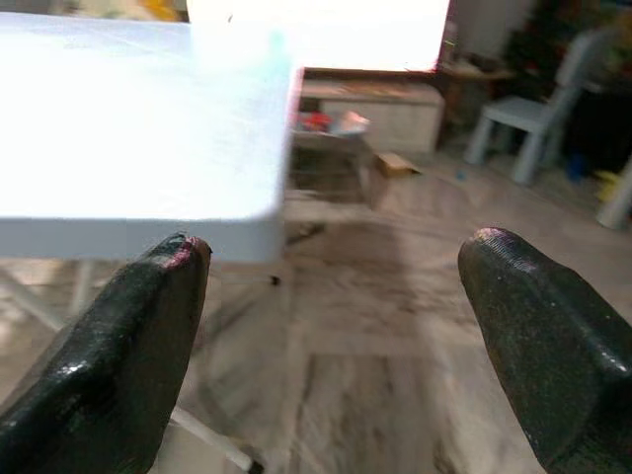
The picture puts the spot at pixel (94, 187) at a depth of thirty-two centimetres.
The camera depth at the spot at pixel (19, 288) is sixty centimetres.
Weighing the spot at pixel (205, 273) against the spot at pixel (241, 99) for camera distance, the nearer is the spot at pixel (205, 273).
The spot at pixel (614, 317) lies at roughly six centimetres from the camera.
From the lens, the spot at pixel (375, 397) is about ninety-four centimetres away.
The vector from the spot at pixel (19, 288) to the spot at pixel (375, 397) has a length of seventy-four centimetres.
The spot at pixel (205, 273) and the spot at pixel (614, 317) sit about eight centimetres from each other.
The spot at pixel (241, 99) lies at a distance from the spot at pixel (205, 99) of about four centimetres.
